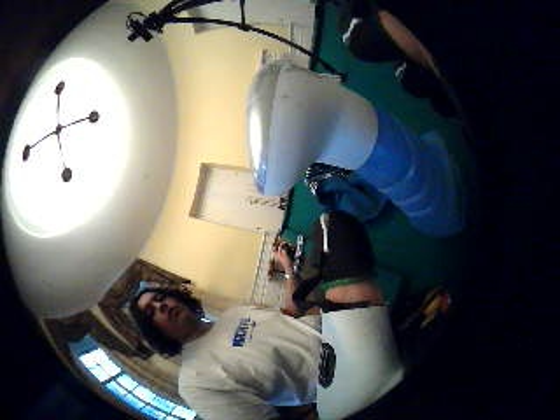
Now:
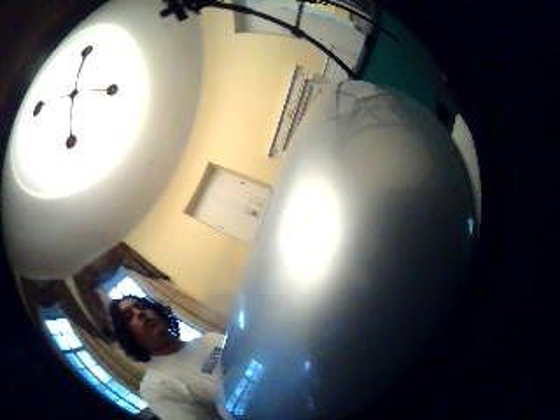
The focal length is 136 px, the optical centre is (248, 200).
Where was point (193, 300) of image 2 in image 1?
[216, 296]
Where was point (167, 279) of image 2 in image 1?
[187, 282]
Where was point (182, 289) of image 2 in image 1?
[204, 288]
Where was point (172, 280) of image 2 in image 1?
[192, 283]
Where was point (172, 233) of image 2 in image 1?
[182, 238]
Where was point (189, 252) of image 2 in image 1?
[203, 252]
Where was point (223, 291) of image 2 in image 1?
[243, 281]
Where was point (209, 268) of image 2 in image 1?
[225, 263]
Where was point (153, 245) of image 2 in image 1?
[167, 254]
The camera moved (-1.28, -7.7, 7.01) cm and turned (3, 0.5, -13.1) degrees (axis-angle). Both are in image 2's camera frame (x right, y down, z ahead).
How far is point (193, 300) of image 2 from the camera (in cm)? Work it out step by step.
Same point in image 1: (216, 296)
Lens distortion: too large to triangulate
Depth by eye ≈ 189.3 cm
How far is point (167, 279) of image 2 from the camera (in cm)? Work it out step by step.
Same point in image 1: (187, 282)
Lens distortion: too large to triangulate
Depth by eye ≈ 203.6 cm
